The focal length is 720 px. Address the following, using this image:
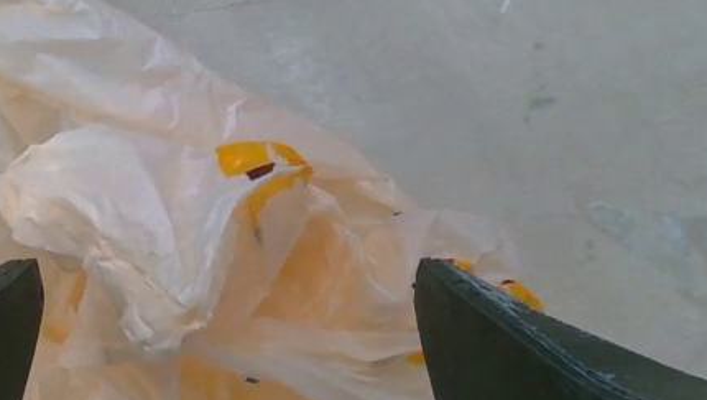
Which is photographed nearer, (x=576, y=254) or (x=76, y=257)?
(x=76, y=257)

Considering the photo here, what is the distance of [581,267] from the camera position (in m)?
0.334

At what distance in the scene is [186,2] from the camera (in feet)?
1.259

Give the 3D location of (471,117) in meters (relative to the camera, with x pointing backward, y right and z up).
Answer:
(-0.354, 0.054, 0.040)

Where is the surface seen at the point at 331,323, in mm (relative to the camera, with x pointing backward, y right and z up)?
(-164, -6, -28)

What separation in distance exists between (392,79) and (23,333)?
0.263m

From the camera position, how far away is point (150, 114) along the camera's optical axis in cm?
15.1

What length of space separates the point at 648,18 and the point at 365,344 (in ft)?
0.863

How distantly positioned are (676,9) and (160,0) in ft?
0.852

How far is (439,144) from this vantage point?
0.352m

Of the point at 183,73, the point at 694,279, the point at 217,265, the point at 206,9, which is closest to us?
the point at 217,265

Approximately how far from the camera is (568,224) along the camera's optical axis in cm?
33.9

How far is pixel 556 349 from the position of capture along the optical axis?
0.097m

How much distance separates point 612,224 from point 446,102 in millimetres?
91

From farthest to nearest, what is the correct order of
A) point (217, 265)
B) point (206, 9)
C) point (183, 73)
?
point (206, 9)
point (183, 73)
point (217, 265)

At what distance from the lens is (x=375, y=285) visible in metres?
0.167

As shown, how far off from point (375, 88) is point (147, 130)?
0.728 feet

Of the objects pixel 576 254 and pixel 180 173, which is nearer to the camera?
pixel 180 173

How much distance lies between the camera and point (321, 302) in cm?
16.4

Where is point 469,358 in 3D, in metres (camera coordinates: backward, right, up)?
(-0.117, 0.017, -0.024)

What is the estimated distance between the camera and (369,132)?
14.05 inches

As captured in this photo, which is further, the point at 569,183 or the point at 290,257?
the point at 569,183

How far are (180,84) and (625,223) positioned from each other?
0.242 metres
